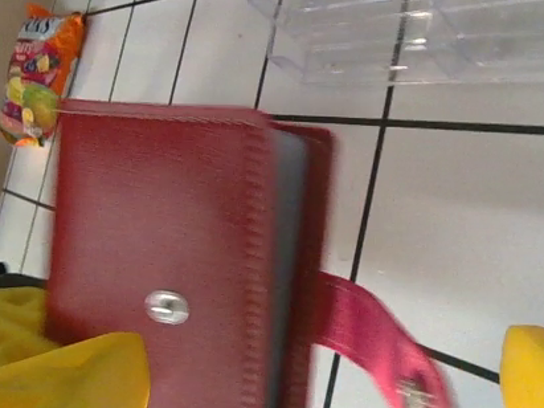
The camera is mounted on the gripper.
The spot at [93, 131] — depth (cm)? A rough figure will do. I'd say 14cm.
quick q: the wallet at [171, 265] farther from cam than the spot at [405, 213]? nope
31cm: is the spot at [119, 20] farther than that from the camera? yep
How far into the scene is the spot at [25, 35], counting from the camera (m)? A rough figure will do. Roughly 0.55m.
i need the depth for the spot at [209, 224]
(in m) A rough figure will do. The depth is 0.13m.
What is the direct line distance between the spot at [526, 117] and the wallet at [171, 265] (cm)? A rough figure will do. Around 16cm.
